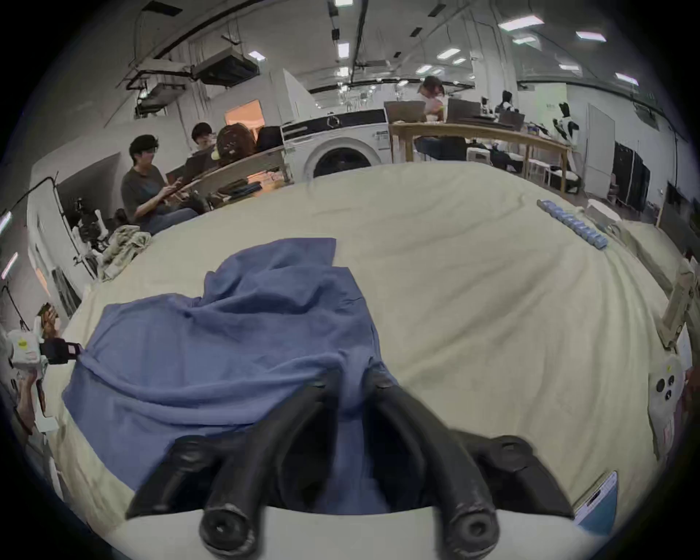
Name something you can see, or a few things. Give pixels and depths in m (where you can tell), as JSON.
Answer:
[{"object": "shirt", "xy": [247, 321], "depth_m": 0.175}, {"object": "white controller", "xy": [667, 390]}, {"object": "phone", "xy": [598, 500]}]

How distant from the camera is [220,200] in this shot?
1620 mm

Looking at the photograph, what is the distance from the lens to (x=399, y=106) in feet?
3.538

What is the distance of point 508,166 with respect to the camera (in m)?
2.540

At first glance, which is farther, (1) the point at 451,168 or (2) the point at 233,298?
(1) the point at 451,168

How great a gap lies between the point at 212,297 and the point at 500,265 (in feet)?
1.088

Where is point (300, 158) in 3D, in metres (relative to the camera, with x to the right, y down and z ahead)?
(-0.278, -0.682, 1.012)

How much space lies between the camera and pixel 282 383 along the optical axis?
11.5cm

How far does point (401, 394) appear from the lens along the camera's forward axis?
0.078 metres

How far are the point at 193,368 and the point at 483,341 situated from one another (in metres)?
0.239

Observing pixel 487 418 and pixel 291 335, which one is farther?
pixel 291 335

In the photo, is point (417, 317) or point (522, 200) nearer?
point (417, 317)

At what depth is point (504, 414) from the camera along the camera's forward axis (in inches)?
3.71

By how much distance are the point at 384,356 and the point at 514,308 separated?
0.134 meters

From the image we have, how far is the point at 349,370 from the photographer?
0.373 feet

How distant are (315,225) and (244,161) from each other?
1.060 metres

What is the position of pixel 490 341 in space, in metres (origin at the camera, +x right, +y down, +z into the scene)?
(0.115, 0.050, 0.139)

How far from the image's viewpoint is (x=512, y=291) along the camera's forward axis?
0.559ft
